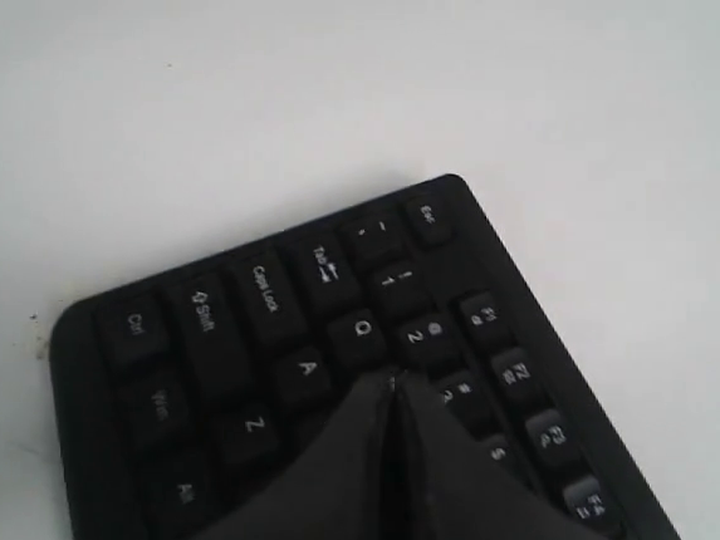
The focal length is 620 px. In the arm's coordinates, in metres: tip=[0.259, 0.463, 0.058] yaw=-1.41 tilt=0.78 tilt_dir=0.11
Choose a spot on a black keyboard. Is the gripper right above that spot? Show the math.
Black keyboard: at (201, 373)
Going straight down, the gripper lands at: (371, 486)
Error right in the picture: about -0.049 m
Error up in the picture: about 0.027 m
Picture right, in the arm's axes = (cos(yaw), sin(yaw)) = (cos(-1.41), sin(-1.41)) = (0.160, -0.987)
Picture up, in the arm's axes = (-sin(yaw), cos(yaw)) = (0.987, 0.160)
Move = error right * picture right + error up * picture up = -0.049 * (0.160, -0.987) + 0.027 * (0.987, 0.160) = (0.019, 0.053) m
Goal = tip + move = (0.259, 0.463) + (0.019, 0.053) = (0.278, 0.516) m
Length of the move = sqrt(0.019^2 + 0.053^2) = 0.056 m
Lined up (within 0.02 m)? 0.056 >= 0.02, so no
